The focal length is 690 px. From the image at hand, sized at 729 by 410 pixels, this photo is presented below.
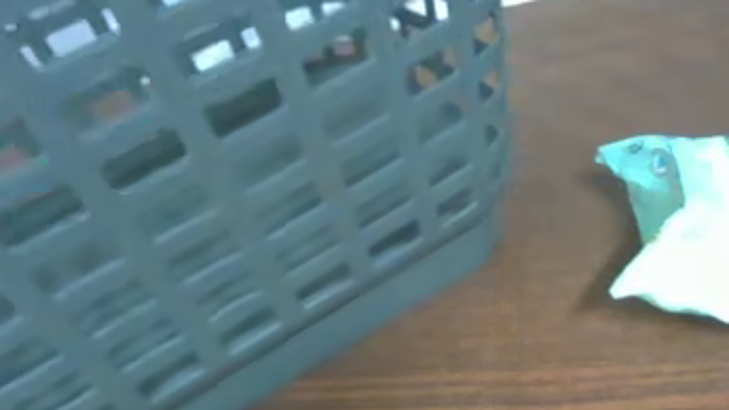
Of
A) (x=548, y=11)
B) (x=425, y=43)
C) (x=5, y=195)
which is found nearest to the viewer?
(x=5, y=195)

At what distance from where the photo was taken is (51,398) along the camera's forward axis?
0.27 metres

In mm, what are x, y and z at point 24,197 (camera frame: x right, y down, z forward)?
(-103, -2, 217)

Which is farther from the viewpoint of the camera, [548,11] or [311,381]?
[548,11]

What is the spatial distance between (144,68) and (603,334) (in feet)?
0.70

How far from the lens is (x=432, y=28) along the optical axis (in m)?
0.26

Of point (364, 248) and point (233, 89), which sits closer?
point (233, 89)

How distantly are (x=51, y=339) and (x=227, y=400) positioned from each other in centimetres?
9.3

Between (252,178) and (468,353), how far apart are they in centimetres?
13.0

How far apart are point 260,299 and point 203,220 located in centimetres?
4.9

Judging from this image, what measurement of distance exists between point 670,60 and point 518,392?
0.28 m

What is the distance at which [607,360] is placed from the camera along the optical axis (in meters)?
0.28

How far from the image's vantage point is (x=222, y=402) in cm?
31.4

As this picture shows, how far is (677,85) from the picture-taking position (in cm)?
42.4

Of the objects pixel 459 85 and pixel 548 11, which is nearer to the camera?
pixel 459 85

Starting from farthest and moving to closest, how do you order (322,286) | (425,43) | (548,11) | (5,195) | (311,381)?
(548,11) → (311,381) → (322,286) → (425,43) → (5,195)

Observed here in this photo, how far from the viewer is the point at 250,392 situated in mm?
320

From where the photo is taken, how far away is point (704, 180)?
0.939ft

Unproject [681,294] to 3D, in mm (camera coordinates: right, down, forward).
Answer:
(127, 36, 263)

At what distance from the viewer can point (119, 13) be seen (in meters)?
0.20

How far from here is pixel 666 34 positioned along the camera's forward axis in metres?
0.47

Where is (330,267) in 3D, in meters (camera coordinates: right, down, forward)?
(-0.014, 0.027, 0.298)

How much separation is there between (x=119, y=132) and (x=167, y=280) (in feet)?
0.20
